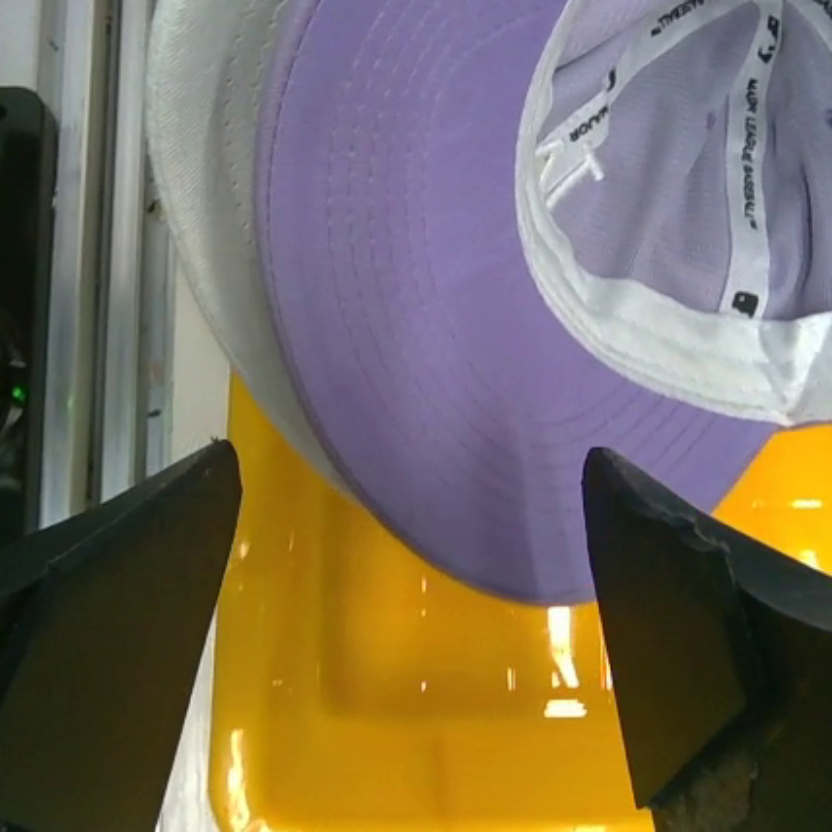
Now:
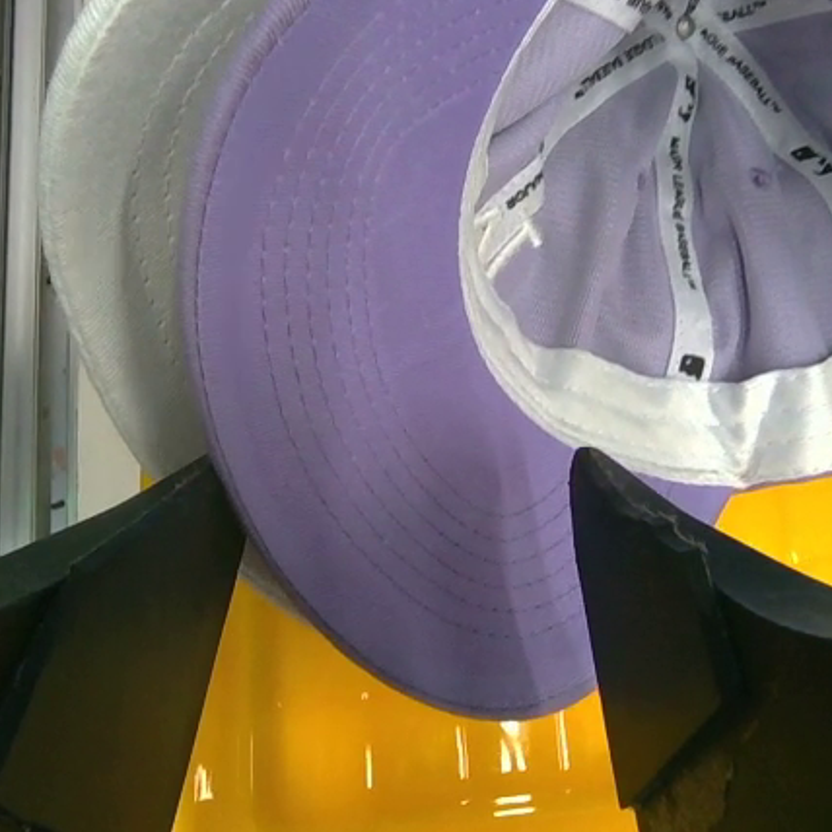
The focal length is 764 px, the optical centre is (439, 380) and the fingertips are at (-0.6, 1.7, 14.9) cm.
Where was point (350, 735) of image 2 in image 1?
[412, 621]
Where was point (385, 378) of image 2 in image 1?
[438, 285]
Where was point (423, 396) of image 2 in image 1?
[473, 306]
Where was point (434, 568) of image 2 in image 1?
[479, 468]
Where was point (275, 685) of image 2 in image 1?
[342, 565]
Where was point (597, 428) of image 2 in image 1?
[644, 356]
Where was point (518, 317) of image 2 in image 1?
[574, 246]
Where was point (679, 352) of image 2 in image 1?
[733, 289]
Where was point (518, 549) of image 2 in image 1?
[559, 455]
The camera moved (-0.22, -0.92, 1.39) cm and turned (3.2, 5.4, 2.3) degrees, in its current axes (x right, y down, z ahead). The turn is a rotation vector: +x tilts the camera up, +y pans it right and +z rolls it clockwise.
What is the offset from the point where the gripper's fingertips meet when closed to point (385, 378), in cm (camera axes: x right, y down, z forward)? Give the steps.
Match in image 1: (438, 285)
Lens distortion: small
With the camera's turn undone = (438, 285) rotated by (-3.2, -5.4, -2.3) degrees = (363, 329)
Parallax in y = 329 - 378 = -49 px
Pixels from centre = 329 - 380 = -51 px
Depth = (focal length × move down - pixels from centre × move ahead) / parallax = (764 × (-0.92) - (-51) × 1.39) / (-49) = (-702.88 - (-70.89)) / (-49) = -631.99 / (-49) = 12.9 cm
Right of the camera = (x - centre x) × depth / focal length = (385 - 439) × 12.9 / 764 = -0.9 cm
Down from the camera = (y - centre y) × depth / focal length = (378 - 380) × 12.9 / 764 = 0.0 cm
Offset = (right, down, depth) - fingertips = (-0.9, 0.0, 12.9) - (-0.6, 1.7, 14.9) = (-0.3, -1.7, -2.0) cm
Is that point where the fingertips would close? no
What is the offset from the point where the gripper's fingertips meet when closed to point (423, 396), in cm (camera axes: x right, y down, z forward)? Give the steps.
Match in image 1: (473, 306)
Lens distortion: small
With the camera's turn undone = (473, 306) rotated by (-3.2, -5.4, -2.3) degrees = (399, 349)
Parallax in y = 349 - 396 = -47 px
Pixels from centre = 349 - 380 = -31 px
Depth = (focal length × move down - pixels from centre × move ahead) / parallax = (764 × (-0.92) - (-31) × 1.39) / (-47) = (-702.88 - (-43.09)) / (-47) = -659.79 / (-47) = 14.0 cm
Right of the camera = (x - centre x) × depth / focal length = (423 - 439) × 14.0 / 764 = -0.3 cm
Down from the camera = (y - centre y) × depth / focal length = (396 - 380) × 14.0 / 764 = 0.3 cm
Offset = (right, down, depth) - fingertips = (-0.3, 0.3, 14.0) - (-0.6, 1.7, 14.9) = (0.3, -1.4, -0.9) cm
Is that point where the fingertips would close? maybe
